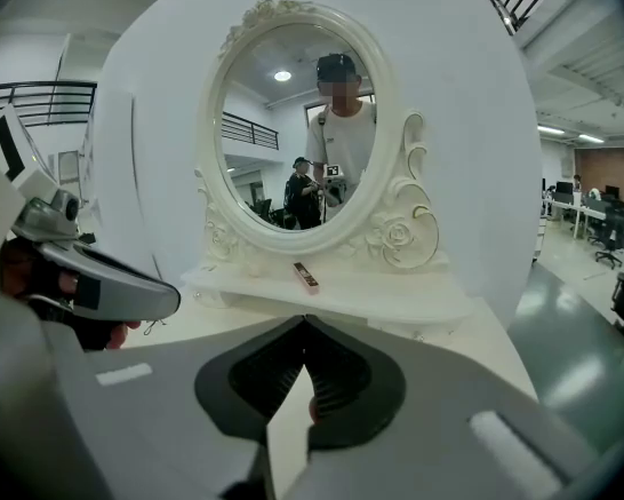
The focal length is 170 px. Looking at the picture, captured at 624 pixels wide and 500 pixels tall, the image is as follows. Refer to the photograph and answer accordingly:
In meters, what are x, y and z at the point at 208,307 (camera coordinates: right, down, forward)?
(-0.310, 0.179, 0.470)

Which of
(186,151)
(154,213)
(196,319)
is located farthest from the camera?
(154,213)

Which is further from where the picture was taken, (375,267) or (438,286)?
(375,267)

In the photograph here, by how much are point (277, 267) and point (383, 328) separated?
0.991ft

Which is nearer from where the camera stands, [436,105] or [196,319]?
[436,105]

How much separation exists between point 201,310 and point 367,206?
20.80 inches

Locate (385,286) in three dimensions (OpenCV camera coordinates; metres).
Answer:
(0.148, 0.075, 0.332)

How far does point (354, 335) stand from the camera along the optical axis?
3.38 inches

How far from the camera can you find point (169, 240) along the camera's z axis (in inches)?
28.64

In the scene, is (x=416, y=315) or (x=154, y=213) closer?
(x=416, y=315)

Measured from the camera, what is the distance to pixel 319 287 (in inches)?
13.33

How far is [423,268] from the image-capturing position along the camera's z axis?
1.083 feet

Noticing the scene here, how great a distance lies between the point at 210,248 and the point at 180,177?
1.068 ft

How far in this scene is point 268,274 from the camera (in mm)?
448

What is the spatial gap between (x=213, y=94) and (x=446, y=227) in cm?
69.4

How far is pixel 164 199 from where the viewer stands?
2.098 ft

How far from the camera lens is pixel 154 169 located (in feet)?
1.981

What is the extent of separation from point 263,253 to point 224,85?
1.708ft

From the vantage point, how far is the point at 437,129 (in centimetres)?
23.4

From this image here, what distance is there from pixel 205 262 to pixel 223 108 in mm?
519

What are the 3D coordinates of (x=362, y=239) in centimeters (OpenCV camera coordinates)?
(10.9, -2.1, 36.2)

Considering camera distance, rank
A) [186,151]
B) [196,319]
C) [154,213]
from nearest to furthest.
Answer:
[196,319] → [186,151] → [154,213]

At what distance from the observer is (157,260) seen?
0.878 m
